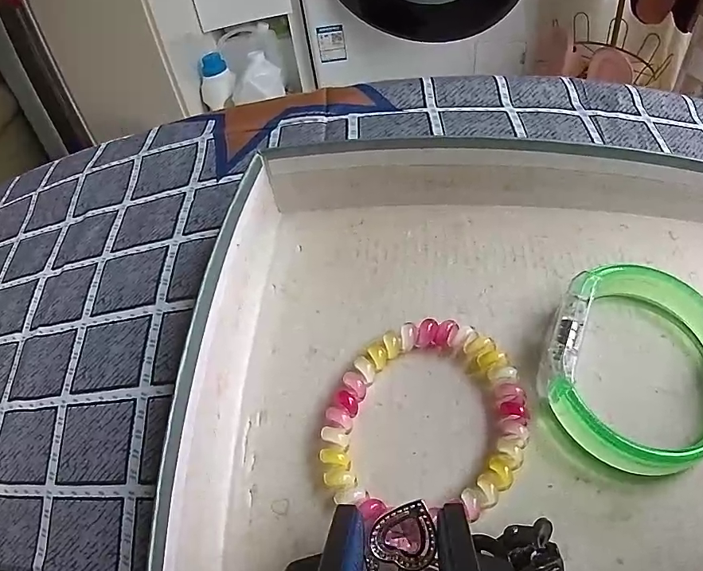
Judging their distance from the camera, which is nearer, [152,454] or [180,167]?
[152,454]

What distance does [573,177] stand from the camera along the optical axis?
7.52 inches

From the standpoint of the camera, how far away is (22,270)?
243 mm

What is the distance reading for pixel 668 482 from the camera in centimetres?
12.3

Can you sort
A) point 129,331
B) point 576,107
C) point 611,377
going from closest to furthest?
point 611,377 < point 129,331 < point 576,107

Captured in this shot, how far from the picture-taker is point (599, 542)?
0.116m

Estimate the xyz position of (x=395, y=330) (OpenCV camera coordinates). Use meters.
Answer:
(0.016, 0.016, 0.174)

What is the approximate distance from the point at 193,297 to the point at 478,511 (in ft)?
0.467

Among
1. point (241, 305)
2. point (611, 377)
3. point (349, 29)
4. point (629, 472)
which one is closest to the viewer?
point (629, 472)

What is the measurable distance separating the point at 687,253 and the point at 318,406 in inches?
6.68

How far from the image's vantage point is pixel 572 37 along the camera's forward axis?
101.2 centimetres

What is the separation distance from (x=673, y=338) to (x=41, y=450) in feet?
0.842

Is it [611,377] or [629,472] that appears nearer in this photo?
[629,472]

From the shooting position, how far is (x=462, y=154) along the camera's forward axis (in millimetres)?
192

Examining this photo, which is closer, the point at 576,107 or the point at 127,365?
the point at 127,365

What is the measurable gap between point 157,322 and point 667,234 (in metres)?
0.227

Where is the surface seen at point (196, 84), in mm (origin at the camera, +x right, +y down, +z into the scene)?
(-378, -503, 1089)

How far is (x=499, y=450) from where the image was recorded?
0.135m

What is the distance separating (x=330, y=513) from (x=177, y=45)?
111.0 centimetres

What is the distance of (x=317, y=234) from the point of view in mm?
210

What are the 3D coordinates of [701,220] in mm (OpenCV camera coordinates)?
(163, -41, 191)

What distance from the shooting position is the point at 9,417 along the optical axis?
182 mm

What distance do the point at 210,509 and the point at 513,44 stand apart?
1345mm
